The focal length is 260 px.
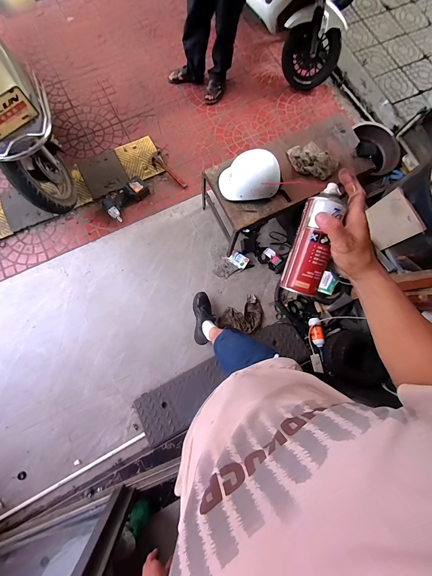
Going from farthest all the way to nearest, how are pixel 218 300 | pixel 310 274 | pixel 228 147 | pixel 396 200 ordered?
pixel 228 147, pixel 218 300, pixel 396 200, pixel 310 274

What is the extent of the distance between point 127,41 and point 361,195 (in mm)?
2447

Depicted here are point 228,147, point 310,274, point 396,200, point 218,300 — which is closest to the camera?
point 310,274

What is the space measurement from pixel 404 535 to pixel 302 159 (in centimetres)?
138.6

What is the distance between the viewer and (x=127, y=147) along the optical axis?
1.664 m

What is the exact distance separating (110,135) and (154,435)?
1.856 meters

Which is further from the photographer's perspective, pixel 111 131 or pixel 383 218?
pixel 111 131

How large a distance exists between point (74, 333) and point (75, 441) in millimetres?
569

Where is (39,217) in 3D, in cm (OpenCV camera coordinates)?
(-105.5, -41.9, 154.3)

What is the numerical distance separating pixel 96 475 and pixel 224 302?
112.5 cm

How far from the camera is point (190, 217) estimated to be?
1.591 metres

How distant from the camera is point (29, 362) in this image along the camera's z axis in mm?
1400

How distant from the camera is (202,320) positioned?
1357mm

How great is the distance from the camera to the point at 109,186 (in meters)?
1.599

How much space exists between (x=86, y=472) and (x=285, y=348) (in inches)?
48.38

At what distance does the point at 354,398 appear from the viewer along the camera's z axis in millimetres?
1360

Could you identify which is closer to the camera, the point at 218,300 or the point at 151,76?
the point at 218,300

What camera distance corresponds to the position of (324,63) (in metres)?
1.766

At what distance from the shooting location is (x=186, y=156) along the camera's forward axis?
167.8 cm

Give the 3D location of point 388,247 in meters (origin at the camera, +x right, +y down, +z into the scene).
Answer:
(0.915, -0.217, 1.373)

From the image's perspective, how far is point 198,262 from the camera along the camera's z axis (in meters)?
1.539

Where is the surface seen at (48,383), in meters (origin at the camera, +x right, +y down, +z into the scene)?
(-0.904, 0.519, 1.396)
